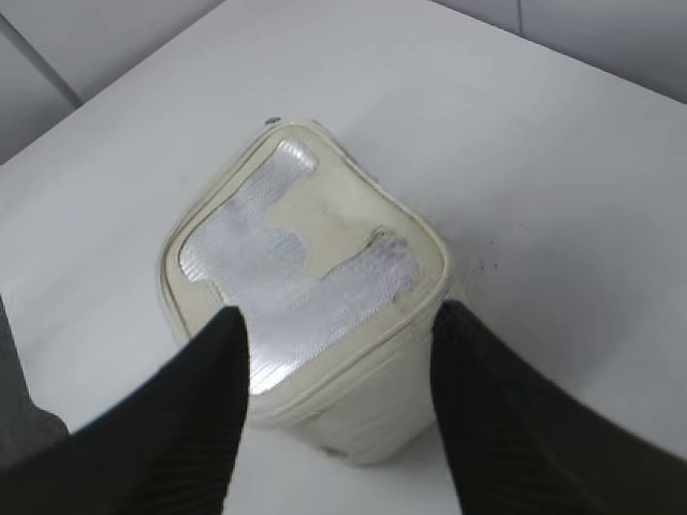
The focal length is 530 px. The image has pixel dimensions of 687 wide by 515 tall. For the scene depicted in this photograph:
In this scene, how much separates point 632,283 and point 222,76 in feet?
1.61

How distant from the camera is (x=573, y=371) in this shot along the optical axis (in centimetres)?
31.2

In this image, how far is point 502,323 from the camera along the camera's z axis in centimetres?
34.5

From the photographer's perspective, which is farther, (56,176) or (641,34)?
(56,176)

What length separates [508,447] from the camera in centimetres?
7.4

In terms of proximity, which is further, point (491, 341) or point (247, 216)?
point (247, 216)

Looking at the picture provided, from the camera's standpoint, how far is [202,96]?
0.62 meters

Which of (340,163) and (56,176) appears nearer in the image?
(340,163)

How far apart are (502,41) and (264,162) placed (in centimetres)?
26.5

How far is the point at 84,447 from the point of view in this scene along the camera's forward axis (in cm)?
6.9

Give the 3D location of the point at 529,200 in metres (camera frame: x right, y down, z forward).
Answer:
(0.134, -0.028, 0.385)

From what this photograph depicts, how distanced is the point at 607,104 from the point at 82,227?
52.2 cm

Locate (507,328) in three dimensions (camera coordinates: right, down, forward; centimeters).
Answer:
(10.5, 5.9, 34.2)

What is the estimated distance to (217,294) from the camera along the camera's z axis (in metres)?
0.31

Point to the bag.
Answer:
(322, 268)

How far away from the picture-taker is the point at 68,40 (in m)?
0.69

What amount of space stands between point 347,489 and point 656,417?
0.18 metres

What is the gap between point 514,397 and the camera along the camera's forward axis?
0.08m
